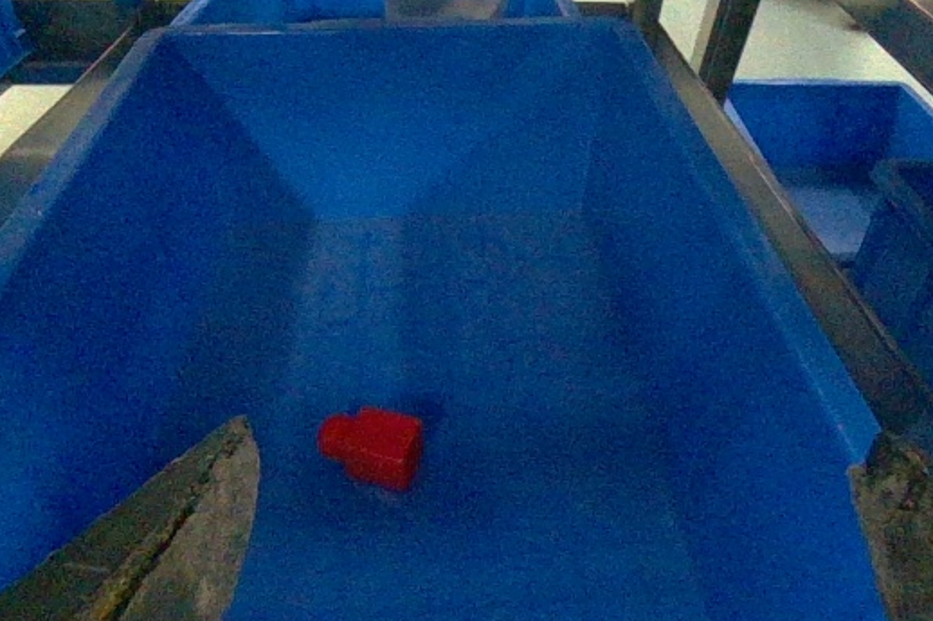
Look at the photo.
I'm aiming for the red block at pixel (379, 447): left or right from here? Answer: left
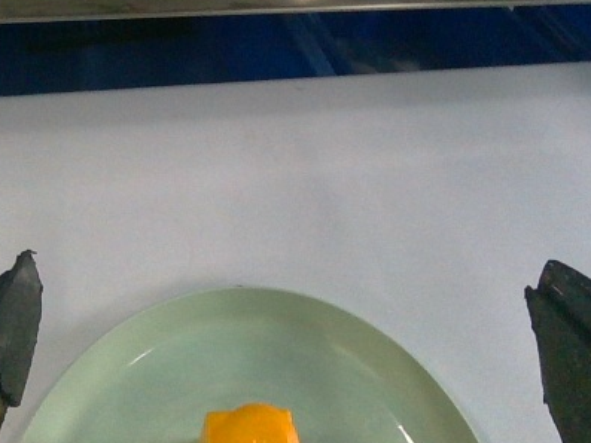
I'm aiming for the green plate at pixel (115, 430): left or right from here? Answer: left
